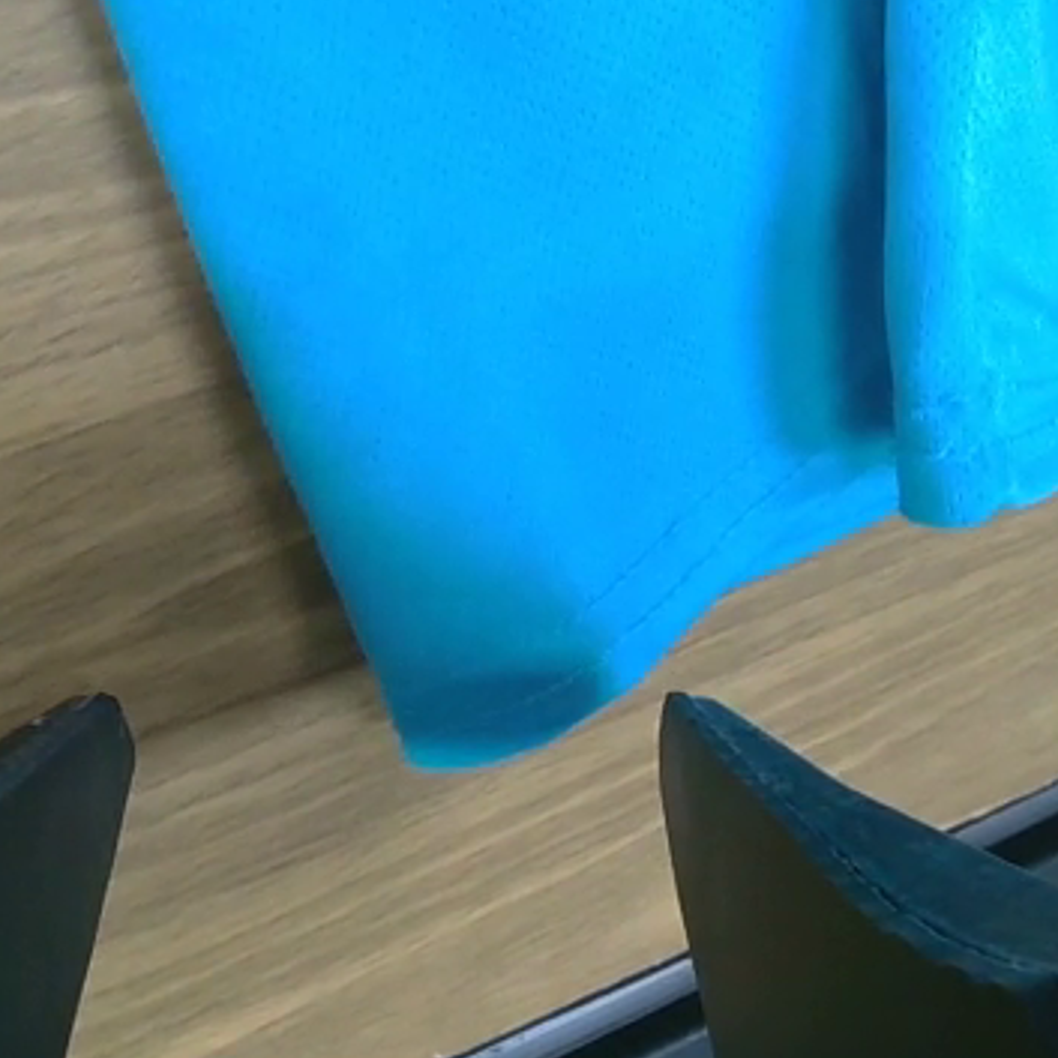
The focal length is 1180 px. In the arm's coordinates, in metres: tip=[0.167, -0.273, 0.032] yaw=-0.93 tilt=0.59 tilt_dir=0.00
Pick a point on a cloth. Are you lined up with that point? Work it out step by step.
Cloth: at (684, 217)
Going straight down, the gripper lands at: (363, 681)
Offset right in the picture ≈ 0.046 m
Offset up in the picture ≈ 0.058 m
Picture right, in the arm's axes = (cos(yaw), sin(yaw)) = (cos(-0.93), sin(-0.93)) = (0.598, -0.802)
Picture up, in the arm's axes = (-sin(yaw), cos(yaw)) = (0.802, 0.598)
Move = offset right · picture right + offset up · picture up = 0.046 · (0.598, -0.802) + 0.058 · (0.802, 0.598) = (0.074, -0.002) m
New position = tip + move = (0.167, -0.273) + (0.074, -0.002) = (0.241, -0.275) m
Length of the move = √(0.074² + (-0.002)²) = 0.074 m
Lined up (within 0.02 m)? 0.074 ≥ 0.02, so no
